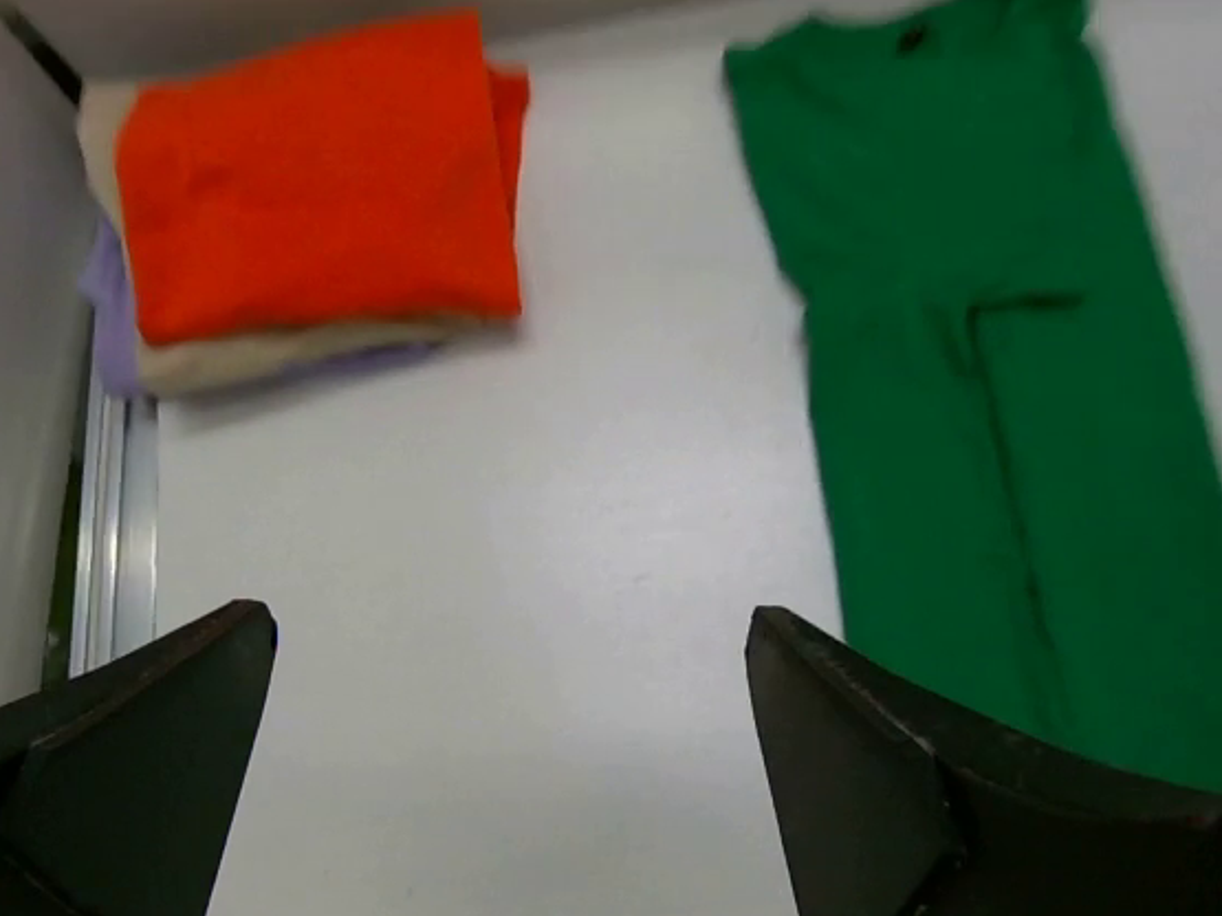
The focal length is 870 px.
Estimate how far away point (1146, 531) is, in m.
0.465
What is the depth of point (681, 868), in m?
0.464
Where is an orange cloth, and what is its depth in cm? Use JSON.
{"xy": [320, 181], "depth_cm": 50.6}
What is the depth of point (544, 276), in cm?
56.0
